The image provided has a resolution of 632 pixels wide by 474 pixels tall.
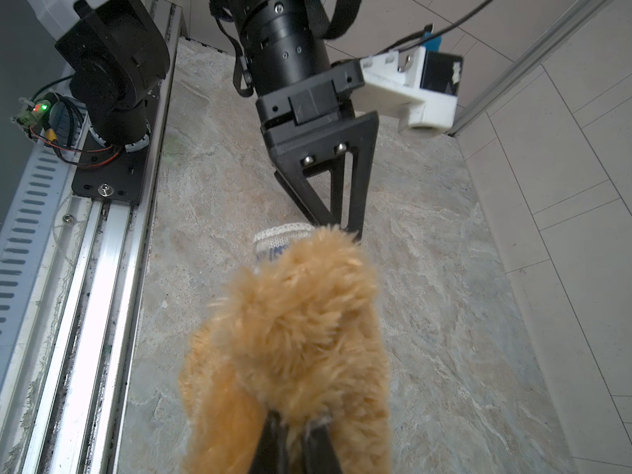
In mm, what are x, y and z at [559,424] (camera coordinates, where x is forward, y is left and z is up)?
(537, -457, -333)

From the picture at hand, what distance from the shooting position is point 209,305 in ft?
1.016

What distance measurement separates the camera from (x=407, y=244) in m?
0.526

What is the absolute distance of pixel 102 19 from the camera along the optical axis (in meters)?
0.216

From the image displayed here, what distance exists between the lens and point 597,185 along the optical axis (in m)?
0.565

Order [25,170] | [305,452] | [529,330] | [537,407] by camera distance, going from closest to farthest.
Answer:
1. [305,452]
2. [25,170]
3. [537,407]
4. [529,330]

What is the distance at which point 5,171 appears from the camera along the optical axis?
0.265 metres

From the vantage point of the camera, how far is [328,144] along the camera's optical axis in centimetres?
17.4

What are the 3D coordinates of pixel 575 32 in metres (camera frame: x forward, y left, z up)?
(0.637, -0.517, 0.383)

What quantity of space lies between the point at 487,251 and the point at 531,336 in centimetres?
18.2

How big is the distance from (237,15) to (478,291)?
589 millimetres

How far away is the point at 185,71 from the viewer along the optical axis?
0.449m

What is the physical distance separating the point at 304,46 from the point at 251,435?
0.669 ft

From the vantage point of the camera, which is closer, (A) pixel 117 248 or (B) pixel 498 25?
(A) pixel 117 248

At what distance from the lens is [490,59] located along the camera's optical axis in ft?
2.257

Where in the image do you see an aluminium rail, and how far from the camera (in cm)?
[87,287], 26.3 cm

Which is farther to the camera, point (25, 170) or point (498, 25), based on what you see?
point (498, 25)

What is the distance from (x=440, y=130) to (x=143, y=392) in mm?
354
